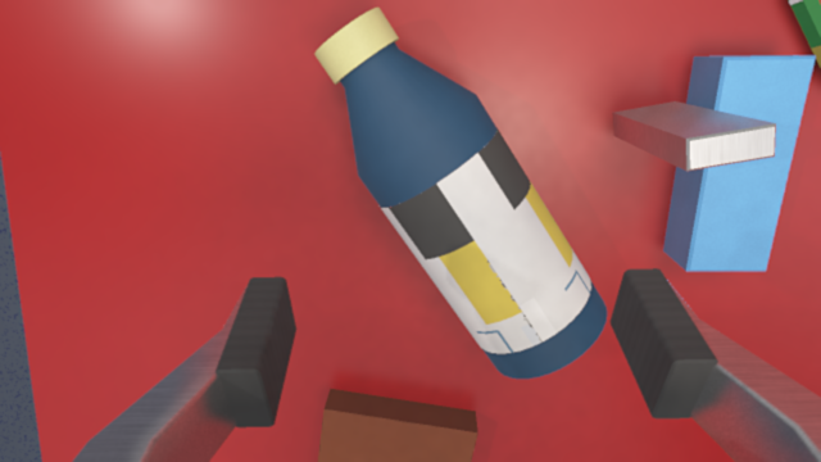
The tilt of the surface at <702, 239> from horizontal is 1 deg.
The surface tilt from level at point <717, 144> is 0 deg.
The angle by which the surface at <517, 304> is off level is 1 deg.
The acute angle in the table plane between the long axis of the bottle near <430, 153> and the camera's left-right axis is 56 deg.
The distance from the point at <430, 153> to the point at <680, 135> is 8cm.
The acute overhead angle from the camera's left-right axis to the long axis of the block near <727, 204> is 89 deg.
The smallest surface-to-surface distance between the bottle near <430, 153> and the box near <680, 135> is 4cm.
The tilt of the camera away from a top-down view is 20 deg.
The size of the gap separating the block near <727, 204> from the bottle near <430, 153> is 4cm.
